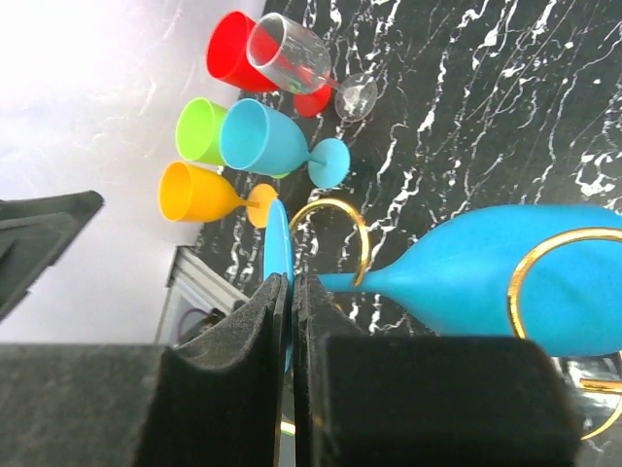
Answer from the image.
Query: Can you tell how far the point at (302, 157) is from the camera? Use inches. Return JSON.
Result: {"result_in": 18.6}
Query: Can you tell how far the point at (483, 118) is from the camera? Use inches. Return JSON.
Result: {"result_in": 16.8}
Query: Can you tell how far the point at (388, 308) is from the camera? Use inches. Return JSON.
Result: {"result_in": 19.2}
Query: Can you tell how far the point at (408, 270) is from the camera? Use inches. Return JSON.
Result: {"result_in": 6.9}
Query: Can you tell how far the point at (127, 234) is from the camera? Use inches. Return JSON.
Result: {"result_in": 27.7}
